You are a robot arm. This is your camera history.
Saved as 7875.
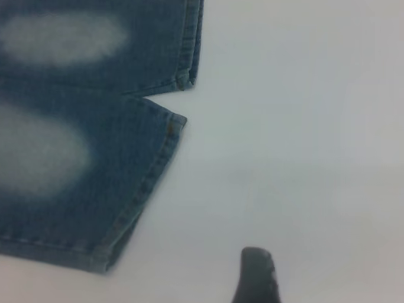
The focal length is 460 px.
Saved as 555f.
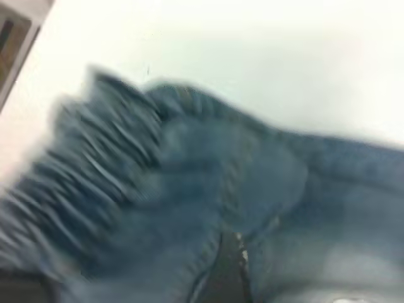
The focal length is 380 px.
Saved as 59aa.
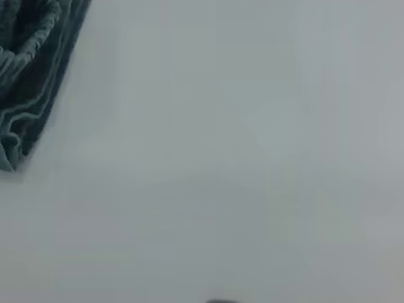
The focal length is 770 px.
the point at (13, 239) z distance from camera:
17.9 inches
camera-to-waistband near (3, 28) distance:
19.2 inches
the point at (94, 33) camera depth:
21.6 inches
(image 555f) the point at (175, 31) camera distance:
20.8 inches
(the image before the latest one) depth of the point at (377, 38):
14.3 inches
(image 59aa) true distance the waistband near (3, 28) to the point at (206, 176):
6.4 inches
